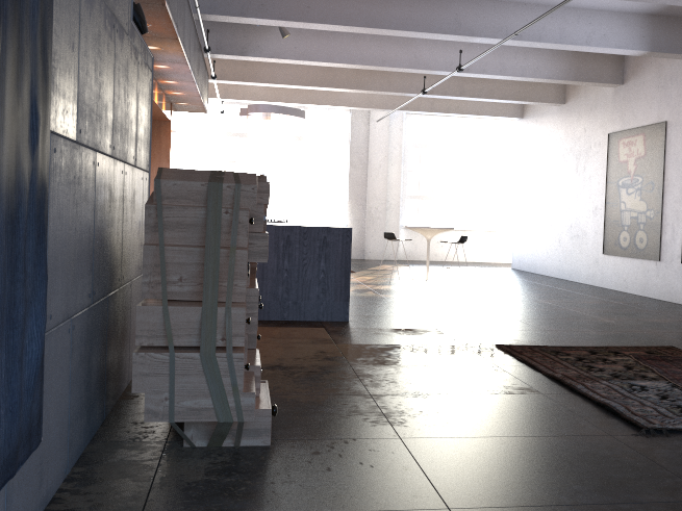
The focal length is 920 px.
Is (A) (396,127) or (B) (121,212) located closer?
(B) (121,212)

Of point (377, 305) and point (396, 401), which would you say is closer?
point (396, 401)

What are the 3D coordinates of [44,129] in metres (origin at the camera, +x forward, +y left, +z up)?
(2.97, 0.91, 0.39)

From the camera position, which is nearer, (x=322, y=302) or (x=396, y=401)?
(x=396, y=401)

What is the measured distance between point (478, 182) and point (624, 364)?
17.2 m

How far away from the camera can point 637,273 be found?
14.3 m

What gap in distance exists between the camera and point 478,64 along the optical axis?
14811 millimetres

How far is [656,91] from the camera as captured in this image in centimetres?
1379

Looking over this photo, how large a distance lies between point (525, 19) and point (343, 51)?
3.59 m

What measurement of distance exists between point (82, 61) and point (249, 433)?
179 centimetres

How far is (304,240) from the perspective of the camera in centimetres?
941

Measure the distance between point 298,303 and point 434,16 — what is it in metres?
4.56

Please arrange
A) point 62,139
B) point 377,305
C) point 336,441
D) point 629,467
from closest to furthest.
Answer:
point 62,139 < point 629,467 < point 336,441 < point 377,305

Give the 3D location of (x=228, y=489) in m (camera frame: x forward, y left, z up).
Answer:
(3.67, 0.43, -0.91)

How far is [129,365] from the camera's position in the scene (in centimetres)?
587

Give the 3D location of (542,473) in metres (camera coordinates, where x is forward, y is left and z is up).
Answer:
(3.93, -0.87, -0.94)

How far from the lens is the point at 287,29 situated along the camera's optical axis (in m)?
14.5

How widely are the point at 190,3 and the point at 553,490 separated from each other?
8078 millimetres

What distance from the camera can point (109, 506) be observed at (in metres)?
3.46

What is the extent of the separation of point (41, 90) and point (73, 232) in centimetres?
99

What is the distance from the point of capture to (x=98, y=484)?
372cm

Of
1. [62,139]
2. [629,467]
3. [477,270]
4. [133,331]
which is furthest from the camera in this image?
[477,270]

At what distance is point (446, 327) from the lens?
9.21 m
